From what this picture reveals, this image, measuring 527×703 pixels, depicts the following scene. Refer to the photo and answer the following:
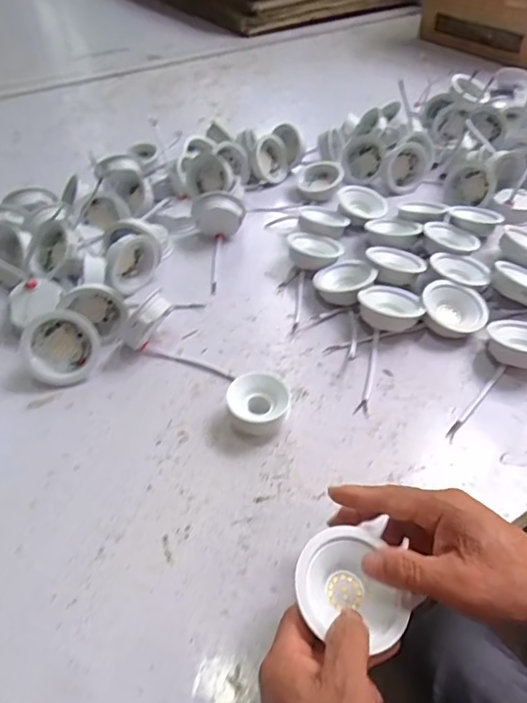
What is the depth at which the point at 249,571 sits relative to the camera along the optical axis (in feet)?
1.25

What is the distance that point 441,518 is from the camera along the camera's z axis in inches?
12.17

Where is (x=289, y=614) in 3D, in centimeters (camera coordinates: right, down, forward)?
(1.6, 15.7, 30.2)

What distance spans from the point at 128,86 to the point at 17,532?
1.05 m

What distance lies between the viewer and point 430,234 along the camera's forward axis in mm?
657

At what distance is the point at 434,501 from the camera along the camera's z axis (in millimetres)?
313

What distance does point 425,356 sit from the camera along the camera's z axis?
1.766 feet

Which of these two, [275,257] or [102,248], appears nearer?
[102,248]

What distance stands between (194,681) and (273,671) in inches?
3.51

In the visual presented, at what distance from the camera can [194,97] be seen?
3.668 feet

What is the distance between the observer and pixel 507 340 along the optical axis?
537 millimetres

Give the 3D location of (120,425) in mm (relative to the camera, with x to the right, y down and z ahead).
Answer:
(-136, 71, 480)

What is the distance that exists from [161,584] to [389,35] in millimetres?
1607

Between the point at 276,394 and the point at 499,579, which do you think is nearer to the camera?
the point at 499,579

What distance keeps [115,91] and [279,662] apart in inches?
46.25

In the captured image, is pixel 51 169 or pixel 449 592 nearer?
pixel 449 592

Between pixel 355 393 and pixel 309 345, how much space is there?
0.08 meters

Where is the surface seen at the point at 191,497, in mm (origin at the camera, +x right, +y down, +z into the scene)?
(-61, 123, 424)

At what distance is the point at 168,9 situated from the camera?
5.522 feet

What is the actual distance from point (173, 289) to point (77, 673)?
41.2 cm

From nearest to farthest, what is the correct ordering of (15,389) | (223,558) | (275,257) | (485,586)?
(485,586), (223,558), (15,389), (275,257)

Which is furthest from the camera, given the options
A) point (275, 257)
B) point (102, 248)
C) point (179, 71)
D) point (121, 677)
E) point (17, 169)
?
point (179, 71)

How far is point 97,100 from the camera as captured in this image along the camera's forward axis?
109.2cm
